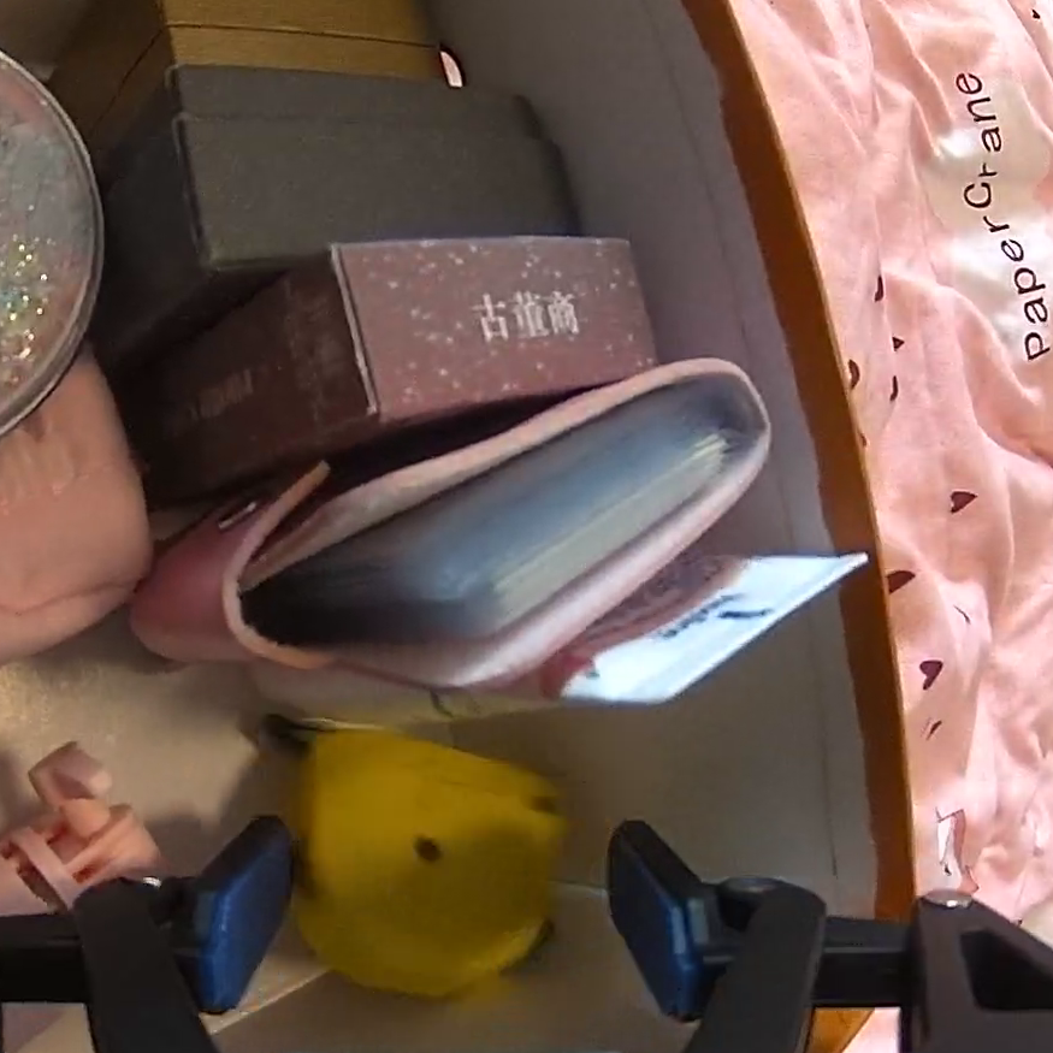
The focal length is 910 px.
[request] Which direction, right or left, gets the maroon box located at (366, 341) over to the pink pouch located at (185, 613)?
a. left
b. right
[reply] a
[request] Does the width of the pink pouch fall short of 52 millimetres?
a. Yes
b. No
[reply] a
[request] For the pink pouch to reach the maroon box located at (366, 341), which vertical direction in the image does it need to move?
a. down
b. up
[reply] b
